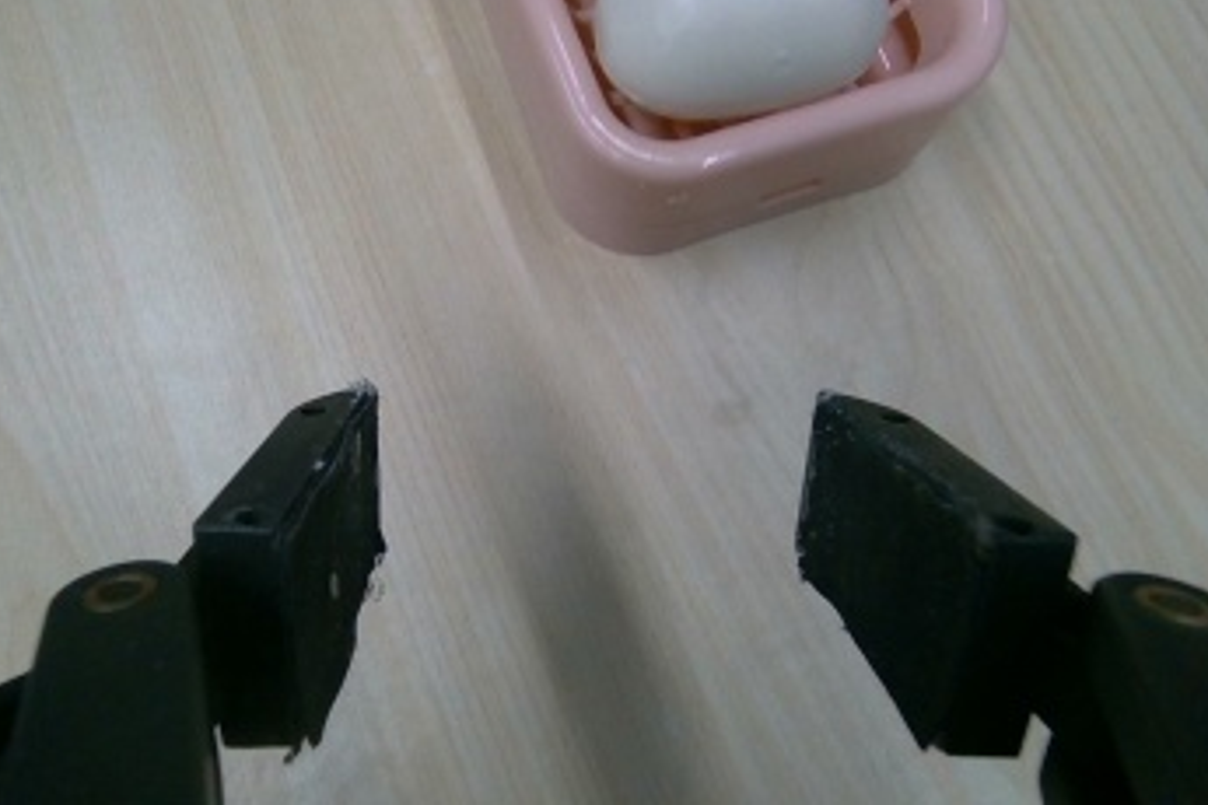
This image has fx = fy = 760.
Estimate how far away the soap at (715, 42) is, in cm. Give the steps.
Real size ≈ 4.8 cm
Opposite edges: (596, 42), (877, 42)
Apparent size = 877 - 596 = 281 px
Depth = focal length * real size / apparent size = 760 * 4.8 / 281 = 13.0 cm
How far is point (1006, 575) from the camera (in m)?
0.07
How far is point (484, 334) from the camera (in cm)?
15.9
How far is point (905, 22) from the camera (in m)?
0.15
